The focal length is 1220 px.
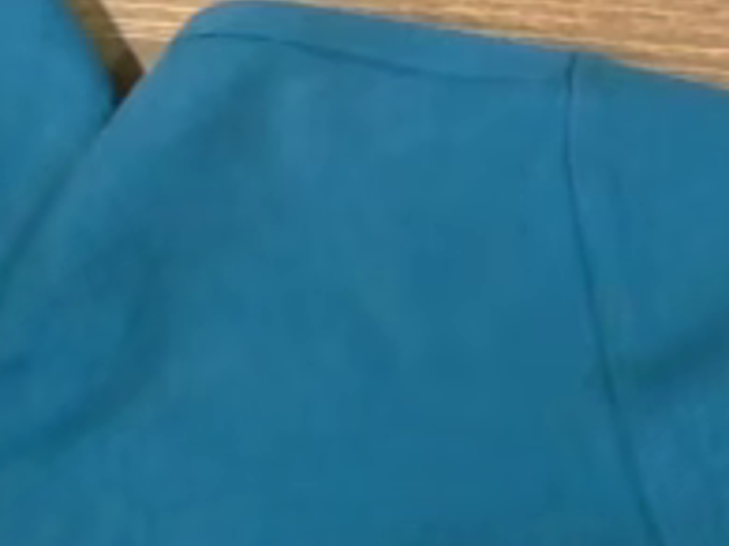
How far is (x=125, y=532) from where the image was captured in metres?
0.289

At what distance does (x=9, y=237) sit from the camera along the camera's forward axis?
307 mm

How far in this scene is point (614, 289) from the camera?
0.296 m

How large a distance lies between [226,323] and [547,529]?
0.296 ft

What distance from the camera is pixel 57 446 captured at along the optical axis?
295 millimetres

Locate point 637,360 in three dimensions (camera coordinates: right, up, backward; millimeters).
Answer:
(61, -21, -293)

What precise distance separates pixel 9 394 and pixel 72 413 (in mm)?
17

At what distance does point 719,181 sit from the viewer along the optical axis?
11.74 inches

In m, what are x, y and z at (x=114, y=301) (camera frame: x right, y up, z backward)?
(-0.064, -0.007, -0.301)

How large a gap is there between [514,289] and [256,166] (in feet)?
0.228

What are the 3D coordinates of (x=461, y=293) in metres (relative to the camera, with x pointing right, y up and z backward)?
(0.022, -0.005, -0.299)

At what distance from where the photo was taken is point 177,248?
0.303 meters

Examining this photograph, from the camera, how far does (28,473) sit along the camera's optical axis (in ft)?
0.963

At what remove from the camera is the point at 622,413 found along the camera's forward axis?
0.954 feet

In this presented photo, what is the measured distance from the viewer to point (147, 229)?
0.303 meters

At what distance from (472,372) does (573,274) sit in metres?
0.032

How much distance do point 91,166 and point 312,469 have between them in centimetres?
9.4
